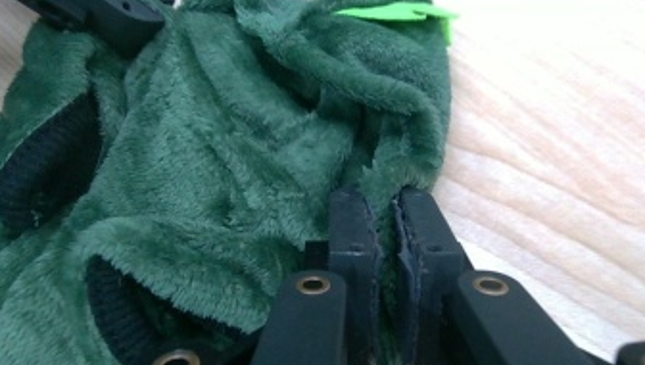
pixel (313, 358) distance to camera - 0.051 meters
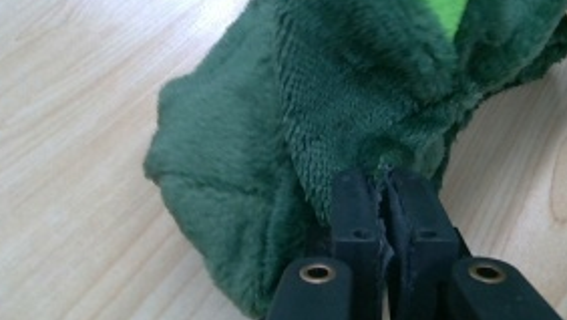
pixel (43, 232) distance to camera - 0.186 meters
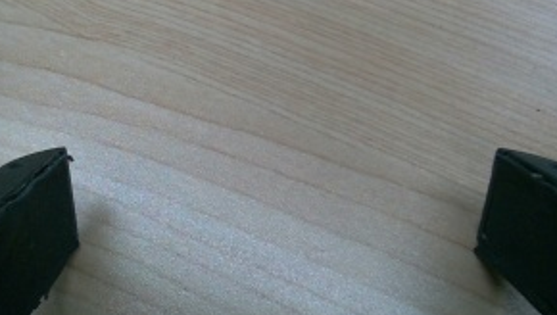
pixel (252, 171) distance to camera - 0.103 meters
